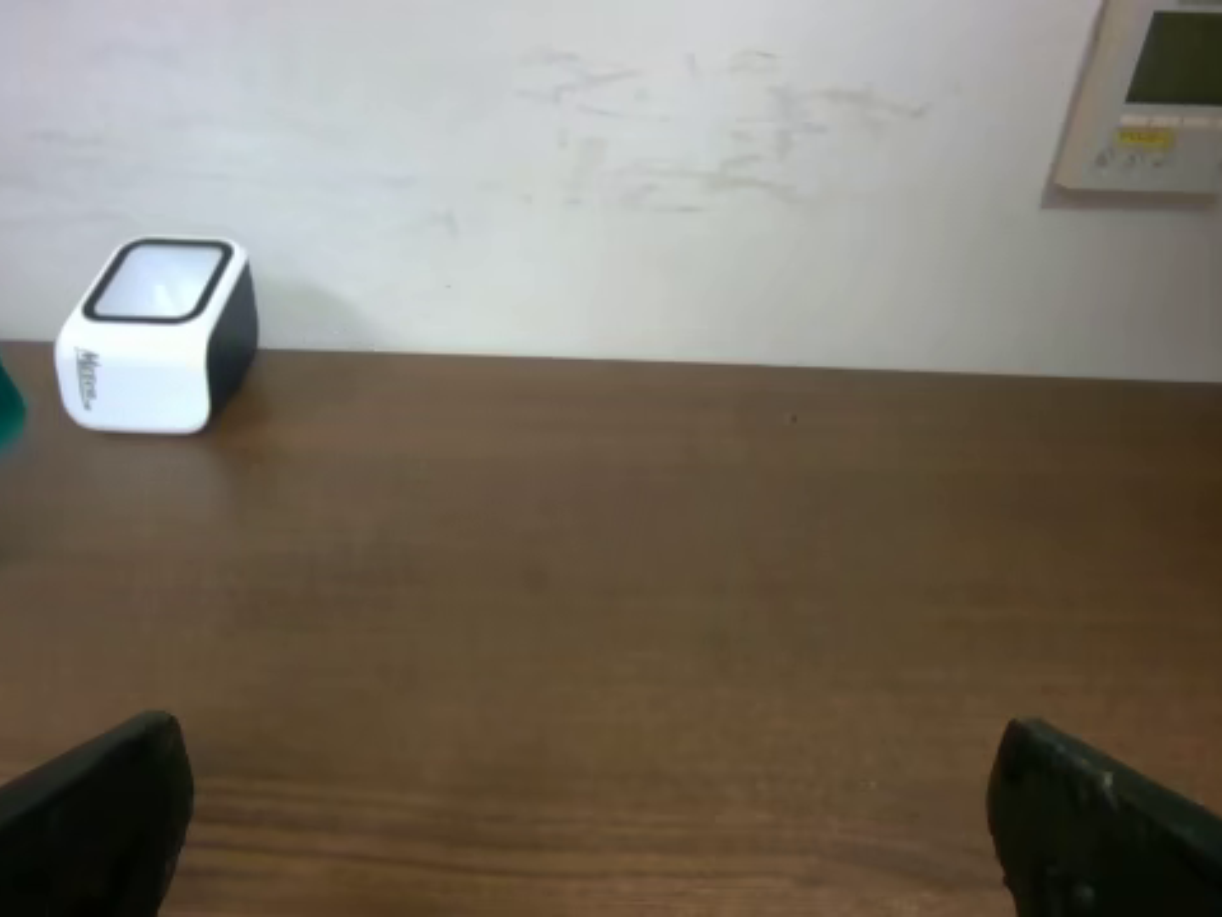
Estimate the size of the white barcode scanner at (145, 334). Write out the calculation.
True size ≈ 11.4 cm
Edges: (63, 331), (256, 339)
Apparent size = √((256 − 63)² + (339 − 331)²) = 193 px
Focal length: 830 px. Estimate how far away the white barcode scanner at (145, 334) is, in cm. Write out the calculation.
Distance = focal length × true size / apparent size = 830 × 11.4 / 193 = 49.0 cm
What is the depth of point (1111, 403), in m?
0.60
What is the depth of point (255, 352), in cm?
62.1
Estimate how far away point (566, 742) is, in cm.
31.0
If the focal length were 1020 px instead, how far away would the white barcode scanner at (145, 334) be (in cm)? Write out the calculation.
Distance = focal length × true size / apparent size = 1020 × 11.4 / 193 = 60.2 cm
